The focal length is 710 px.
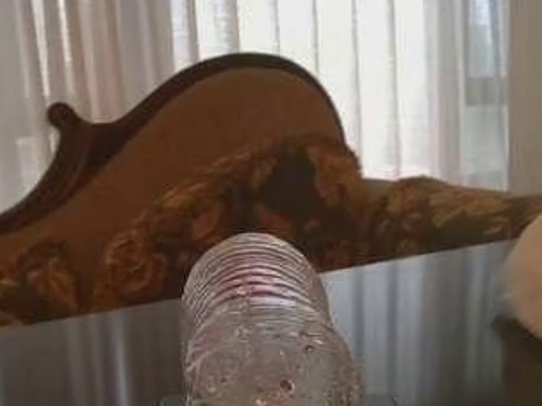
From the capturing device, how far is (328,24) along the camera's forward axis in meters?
2.773

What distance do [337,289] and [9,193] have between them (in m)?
1.910

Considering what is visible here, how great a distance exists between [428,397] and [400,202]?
4.663ft

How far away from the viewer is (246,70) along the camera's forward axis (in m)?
1.902

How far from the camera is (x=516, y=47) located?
2514mm

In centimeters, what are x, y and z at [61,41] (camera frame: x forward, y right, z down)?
(227.0, -67.8, -51.9)

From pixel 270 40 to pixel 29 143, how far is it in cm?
96.5

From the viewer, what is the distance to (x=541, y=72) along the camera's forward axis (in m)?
2.435

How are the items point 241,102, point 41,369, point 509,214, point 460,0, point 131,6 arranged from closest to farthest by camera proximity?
point 41,369 → point 509,214 → point 241,102 → point 131,6 → point 460,0

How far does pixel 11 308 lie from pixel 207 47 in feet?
4.585

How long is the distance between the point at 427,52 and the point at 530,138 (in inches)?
27.57

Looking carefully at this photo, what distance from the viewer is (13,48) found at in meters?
2.189

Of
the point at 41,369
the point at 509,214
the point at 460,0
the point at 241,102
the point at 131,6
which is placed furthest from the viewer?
the point at 460,0

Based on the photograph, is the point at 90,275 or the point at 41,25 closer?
the point at 90,275

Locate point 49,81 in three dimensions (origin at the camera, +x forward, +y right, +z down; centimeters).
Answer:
(225.7, -71.7, -39.2)

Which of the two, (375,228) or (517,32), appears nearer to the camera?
(375,228)

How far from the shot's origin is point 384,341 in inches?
15.85

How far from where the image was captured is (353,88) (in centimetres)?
284.5

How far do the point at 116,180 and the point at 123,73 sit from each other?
766mm

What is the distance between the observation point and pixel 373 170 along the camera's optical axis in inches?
112.68

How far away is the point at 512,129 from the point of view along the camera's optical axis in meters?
2.570

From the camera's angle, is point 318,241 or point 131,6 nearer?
point 318,241

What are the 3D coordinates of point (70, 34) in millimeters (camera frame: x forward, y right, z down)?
(2281, -651, -544)
